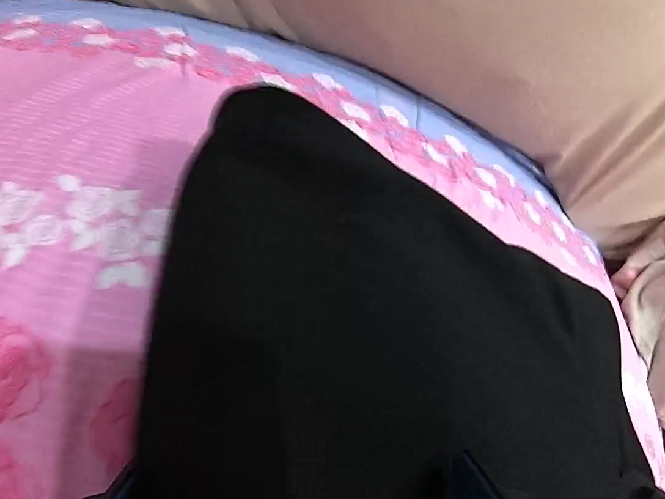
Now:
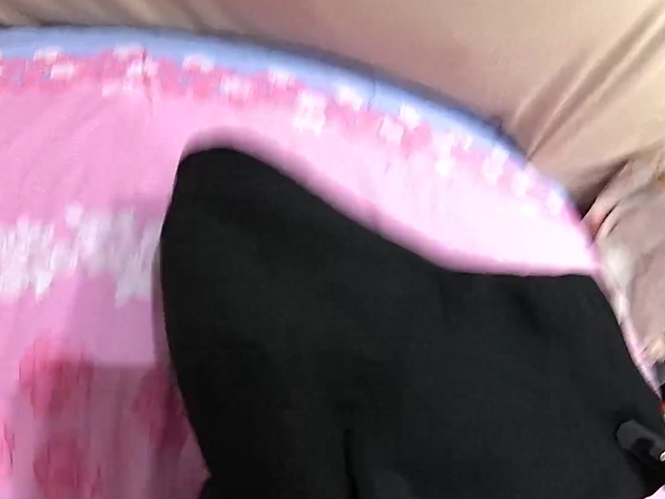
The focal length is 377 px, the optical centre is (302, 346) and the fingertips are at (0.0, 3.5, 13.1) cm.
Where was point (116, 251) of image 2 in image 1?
[110, 224]
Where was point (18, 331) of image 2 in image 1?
out of view
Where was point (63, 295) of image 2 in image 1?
[37, 267]
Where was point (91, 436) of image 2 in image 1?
[46, 426]
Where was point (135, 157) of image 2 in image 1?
[156, 132]
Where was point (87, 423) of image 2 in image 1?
[43, 411]
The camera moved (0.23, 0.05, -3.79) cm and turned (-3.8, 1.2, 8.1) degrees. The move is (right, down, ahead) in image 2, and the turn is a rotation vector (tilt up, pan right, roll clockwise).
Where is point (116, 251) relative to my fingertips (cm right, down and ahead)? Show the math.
Same point in image 1: (110, 224)
Lens distortion: too large to triangulate
Depth ≈ 18.8 cm
Right of the camera ≈ -10.4 cm
Down from the camera ≈ -5.4 cm
Offset = (right, down, depth) − fingertips = (-10.4, -5.4, 18.8) − (0.0, 3.5, 13.1) = (-10.4, -8.9, 5.7) cm
If I closed now, would that point be between the fingertips? no
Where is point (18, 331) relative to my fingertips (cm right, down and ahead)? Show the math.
Same point in image 1: out of view, so can't triangulate
Depth ≈ 14.6 cm
Right of the camera ≈ -13.9 cm
Down from the camera ≈ -0.7 cm
Offset = (right, down, depth) − fingertips = (-13.9, -0.7, 14.6) − (0.0, 3.5, 13.1) = (-13.9, -4.2, 1.5) cm
If I closed now, would that point be between the fingertips? no
